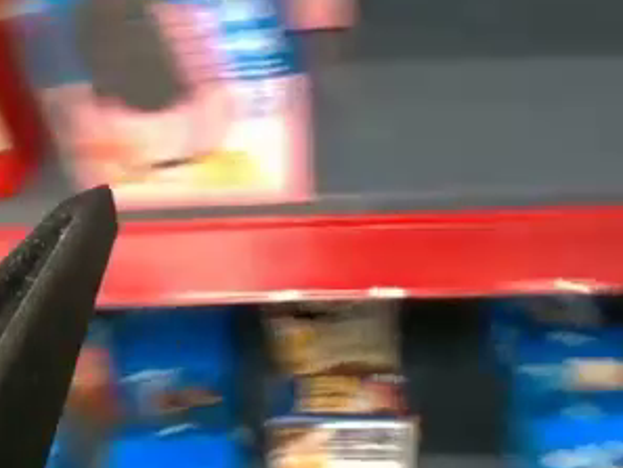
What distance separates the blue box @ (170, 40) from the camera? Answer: 19.4 centimeters
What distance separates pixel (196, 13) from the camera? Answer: 19.0 centimeters
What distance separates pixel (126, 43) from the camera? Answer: 19.4 centimeters
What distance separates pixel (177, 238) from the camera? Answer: 23.3 centimeters
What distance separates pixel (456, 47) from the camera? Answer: 34.4 centimeters
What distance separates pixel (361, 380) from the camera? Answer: 53.5 centimeters
